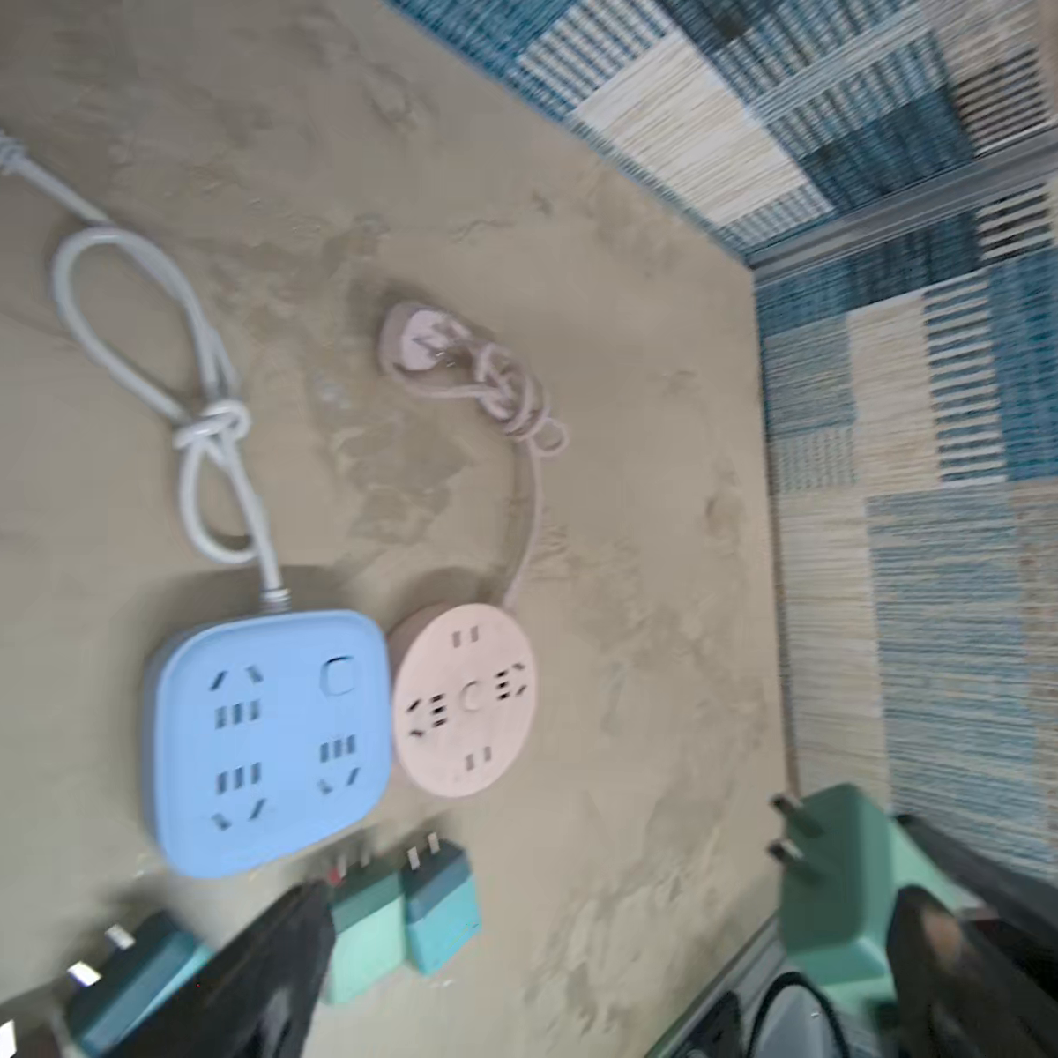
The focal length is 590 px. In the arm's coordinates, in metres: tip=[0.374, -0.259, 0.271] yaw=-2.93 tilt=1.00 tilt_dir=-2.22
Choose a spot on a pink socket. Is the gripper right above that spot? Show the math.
Pink socket: pixel (462, 711)
Spot straight below the gripper: (175, 695)
Error right in the image ≈ 0.138 m
Error up in the image ≈ -0.025 m
Image right, in the arm's axes = (cos(yaw), sin(yaw)) = (cos(-2.93), sin(-2.93)) = (-0.978, -0.210)
Image up, in the arm's axes = (-sin(yaw), cos(yaw)) = (0.210, -0.978)
Move = error right × image right + error up × image up = 0.138 × (-0.978, -0.210) + (-0.025) × (0.210, -0.978) = (-0.140, -0.005) m
Target = tip + move = (0.374, -0.259) + (-0.140, -0.005) = (0.234, -0.264) m
Distance to move = √((-0.140)² + (-0.005)²) = 0.140 m
Lined up (within 0.02 m)? 0.140 ≥ 0.02, so no
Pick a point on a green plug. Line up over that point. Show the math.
Green plug: pixel (841, 880)
Spot straight below the gripper: (175, 695)
Error right in the image ≈ 0.078 m
Error up in the image ≈ -0.027 m
Image right, in the arm's axes = (cos(yaw), sin(yaw)) = (cos(-2.93), sin(-2.93)) = (-0.978, -0.210)
Image up, in the arm's axes = (-sin(yaw), cos(yaw)) = (0.210, -0.978)
Move = error right × image right + error up × image up = 0.078 × (-0.978, -0.210) + (-0.027) × (0.210, -0.978) = (-0.082, 0.010) m
Target = tip + move = (0.374, -0.259) + (-0.082, 0.010) = (0.292, -0.249) m
Distance to move = √((-0.082)² + 0.010²) = 0.083 m
Lined up before the move (within 0.02 m)? 0.083 ≥ 0.02, so no
